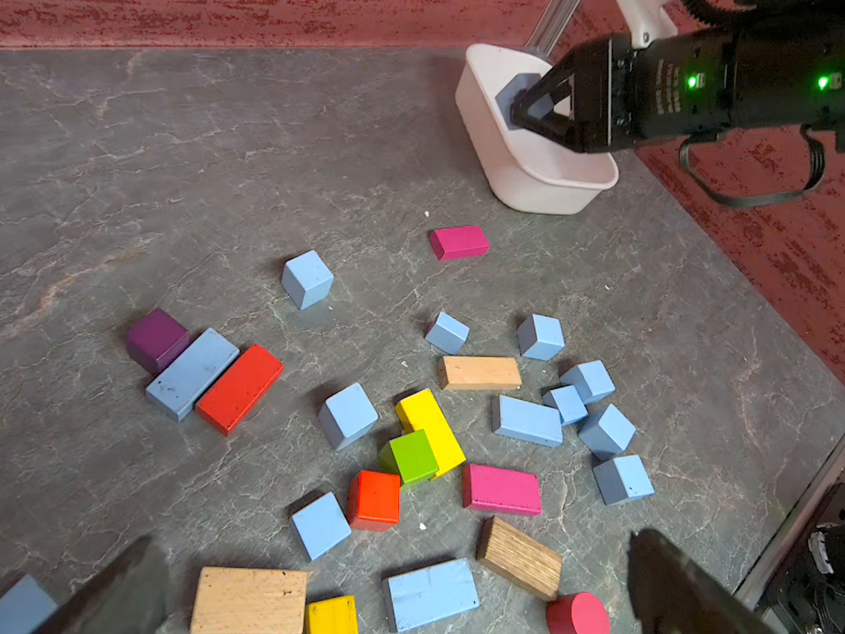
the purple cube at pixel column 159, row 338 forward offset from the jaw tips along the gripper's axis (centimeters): 21.2
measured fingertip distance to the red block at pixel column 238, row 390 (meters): 0.266
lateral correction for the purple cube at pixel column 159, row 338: left
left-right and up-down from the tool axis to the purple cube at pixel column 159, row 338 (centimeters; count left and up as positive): (16.3, -8.6)
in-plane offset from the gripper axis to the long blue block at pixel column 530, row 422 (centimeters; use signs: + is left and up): (-11.5, -19.0)
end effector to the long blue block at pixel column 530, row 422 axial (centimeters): 25.1
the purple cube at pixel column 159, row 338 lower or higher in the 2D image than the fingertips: higher
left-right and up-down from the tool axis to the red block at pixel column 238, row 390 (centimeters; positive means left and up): (11.4, -12.3)
